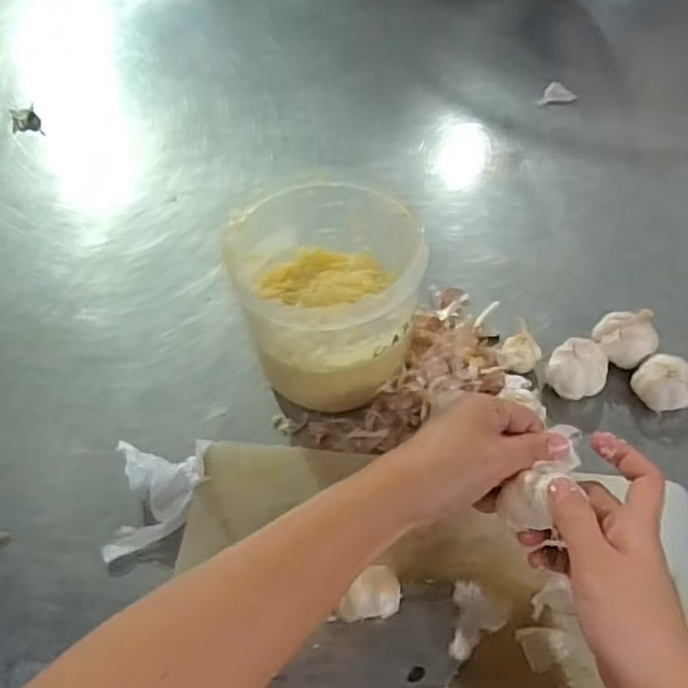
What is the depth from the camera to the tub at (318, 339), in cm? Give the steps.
Opposite edges: (325, 182), (325, 412)
True size parallel to the image plane ≈ 17.5 cm
Apparent size = 412 - 182 = 230 px
Focal length ≈ 650 px
Depth = focal length · true size / apparent size = 650 · 17.5 / 230 = 49.5 cm
